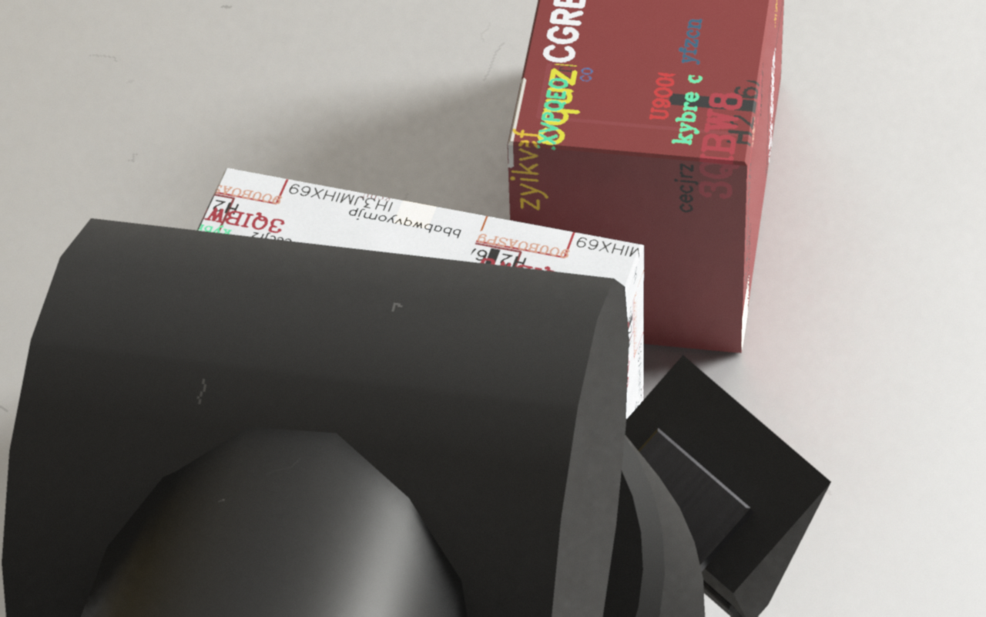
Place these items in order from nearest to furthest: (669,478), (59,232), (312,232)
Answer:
(669,478), (312,232), (59,232)

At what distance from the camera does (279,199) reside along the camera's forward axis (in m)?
1.008

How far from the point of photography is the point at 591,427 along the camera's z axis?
503 mm

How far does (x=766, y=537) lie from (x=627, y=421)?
35 mm

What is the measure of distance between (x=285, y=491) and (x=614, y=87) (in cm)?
56.4

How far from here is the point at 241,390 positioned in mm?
491

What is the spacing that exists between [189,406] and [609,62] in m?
0.558

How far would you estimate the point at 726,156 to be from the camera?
101.3 cm

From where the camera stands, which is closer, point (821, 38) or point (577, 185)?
point (577, 185)

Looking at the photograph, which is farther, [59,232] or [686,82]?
[59,232]

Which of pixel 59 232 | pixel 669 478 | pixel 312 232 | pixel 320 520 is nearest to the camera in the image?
pixel 320 520

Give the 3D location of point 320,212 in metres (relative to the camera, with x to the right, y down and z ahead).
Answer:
(-0.047, -0.026, 1.005)

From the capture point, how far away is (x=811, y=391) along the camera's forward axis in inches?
41.61

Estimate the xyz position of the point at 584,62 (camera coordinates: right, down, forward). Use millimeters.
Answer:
(25, -68, 1039)

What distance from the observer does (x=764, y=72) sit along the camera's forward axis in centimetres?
105.1

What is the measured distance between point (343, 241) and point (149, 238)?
19.02 inches

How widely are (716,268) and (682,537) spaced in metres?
0.431

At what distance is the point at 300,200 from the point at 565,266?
0.076 metres

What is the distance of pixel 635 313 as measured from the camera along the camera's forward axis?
1.002 metres

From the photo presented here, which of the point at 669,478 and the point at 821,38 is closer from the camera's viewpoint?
the point at 669,478

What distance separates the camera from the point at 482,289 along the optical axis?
0.503 meters

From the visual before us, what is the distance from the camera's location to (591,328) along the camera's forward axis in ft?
1.623

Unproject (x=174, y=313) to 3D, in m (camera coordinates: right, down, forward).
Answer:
(-0.043, 0.001, 0.499)
